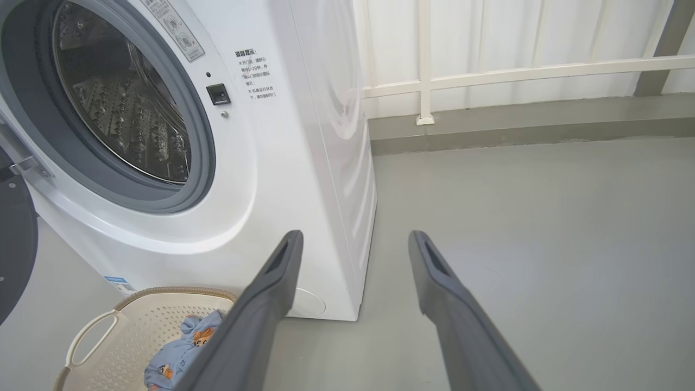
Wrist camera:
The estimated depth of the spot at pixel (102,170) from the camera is 44.2 centimeters.
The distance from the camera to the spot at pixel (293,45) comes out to 26.7 centimeters.
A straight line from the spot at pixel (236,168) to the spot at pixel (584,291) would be 63.2 centimeters long.
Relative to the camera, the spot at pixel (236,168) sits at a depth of 35.2 centimeters.
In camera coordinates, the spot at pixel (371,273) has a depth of 60.6 centimeters.
